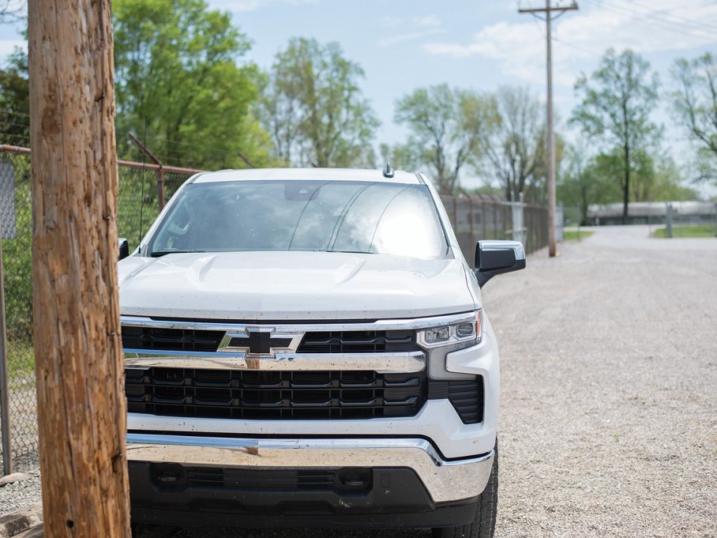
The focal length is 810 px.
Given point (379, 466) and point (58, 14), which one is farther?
point (379, 466)

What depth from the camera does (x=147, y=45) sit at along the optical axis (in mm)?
36250

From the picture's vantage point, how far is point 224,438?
3206 millimetres

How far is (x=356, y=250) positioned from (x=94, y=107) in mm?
1928

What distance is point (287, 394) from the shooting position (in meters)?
3.25

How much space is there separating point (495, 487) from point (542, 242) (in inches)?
1372

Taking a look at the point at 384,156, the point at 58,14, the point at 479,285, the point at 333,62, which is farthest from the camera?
the point at 384,156

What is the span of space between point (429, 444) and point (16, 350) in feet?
19.3

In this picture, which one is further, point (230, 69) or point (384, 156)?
point (384, 156)

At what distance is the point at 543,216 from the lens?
125 feet

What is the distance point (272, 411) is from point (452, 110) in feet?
251

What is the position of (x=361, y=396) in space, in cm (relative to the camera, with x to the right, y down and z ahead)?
(1, 51, 327)

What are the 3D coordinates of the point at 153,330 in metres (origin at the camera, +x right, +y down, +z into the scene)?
(-0.84, 0.25, 3.32)

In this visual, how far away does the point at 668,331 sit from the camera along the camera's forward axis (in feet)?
35.5

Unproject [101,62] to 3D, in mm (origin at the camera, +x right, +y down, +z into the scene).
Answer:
(-847, -679, 2666)

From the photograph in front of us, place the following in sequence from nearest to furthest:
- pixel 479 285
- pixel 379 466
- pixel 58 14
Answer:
pixel 58 14 → pixel 379 466 → pixel 479 285

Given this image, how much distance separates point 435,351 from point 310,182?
1973mm

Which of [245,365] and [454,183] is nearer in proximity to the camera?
[245,365]

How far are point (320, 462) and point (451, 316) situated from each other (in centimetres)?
79

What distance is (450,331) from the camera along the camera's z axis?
3336 millimetres

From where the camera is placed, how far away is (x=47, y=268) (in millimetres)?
2606

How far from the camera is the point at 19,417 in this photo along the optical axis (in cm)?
686

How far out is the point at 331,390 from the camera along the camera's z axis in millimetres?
3253
